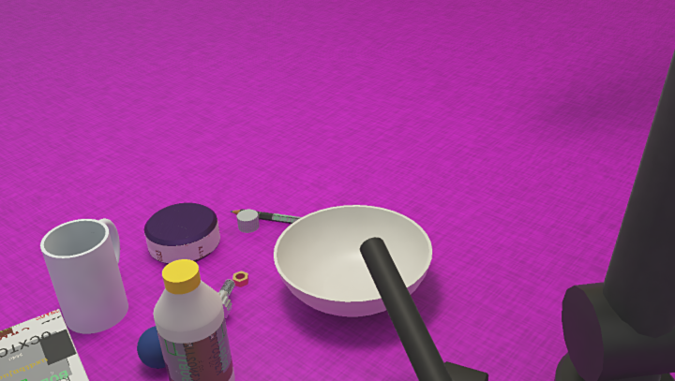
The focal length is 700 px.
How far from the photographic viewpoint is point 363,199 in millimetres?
899

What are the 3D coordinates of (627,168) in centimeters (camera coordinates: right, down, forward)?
(38.6, -3.0, 93.7)

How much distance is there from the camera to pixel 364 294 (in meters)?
0.74

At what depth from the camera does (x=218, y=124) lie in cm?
110.0

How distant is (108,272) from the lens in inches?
27.20

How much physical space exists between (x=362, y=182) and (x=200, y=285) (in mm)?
392

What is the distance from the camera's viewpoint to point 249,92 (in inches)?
47.19

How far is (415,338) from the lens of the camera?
1.675 ft

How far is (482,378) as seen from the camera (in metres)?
0.61

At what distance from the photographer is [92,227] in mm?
713

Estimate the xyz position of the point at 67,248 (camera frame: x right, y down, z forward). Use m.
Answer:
(-0.278, 0.060, 0.717)

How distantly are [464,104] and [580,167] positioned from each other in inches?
9.49

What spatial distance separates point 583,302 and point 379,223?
11.46 inches

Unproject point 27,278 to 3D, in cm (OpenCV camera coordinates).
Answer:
(-35.2, 10.0, 78.9)

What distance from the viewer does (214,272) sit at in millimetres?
784

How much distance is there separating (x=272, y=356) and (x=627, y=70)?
2.806ft
